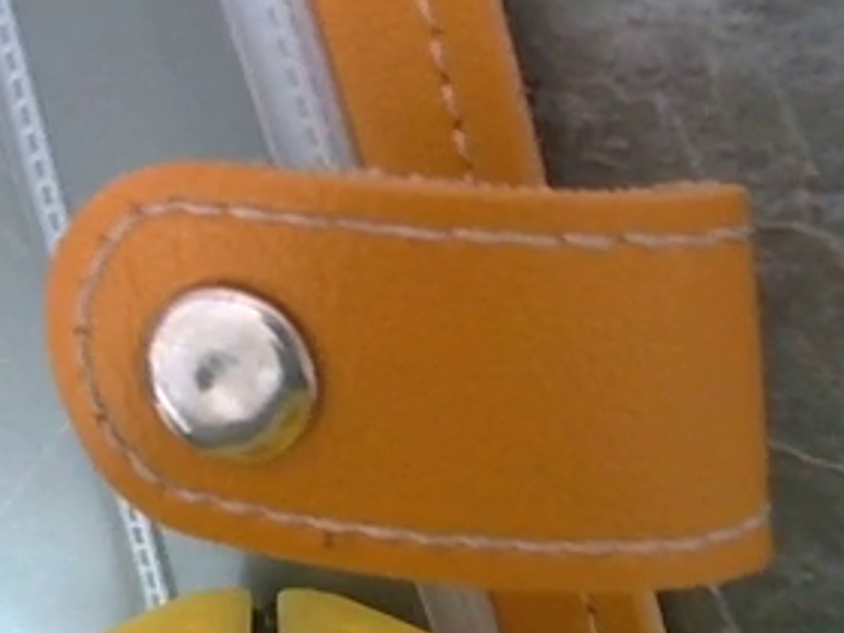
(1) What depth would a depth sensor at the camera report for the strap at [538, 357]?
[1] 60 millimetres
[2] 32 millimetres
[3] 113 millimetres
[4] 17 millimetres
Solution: [1]
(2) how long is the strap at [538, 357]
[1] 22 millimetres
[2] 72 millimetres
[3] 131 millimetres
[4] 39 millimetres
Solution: [4]
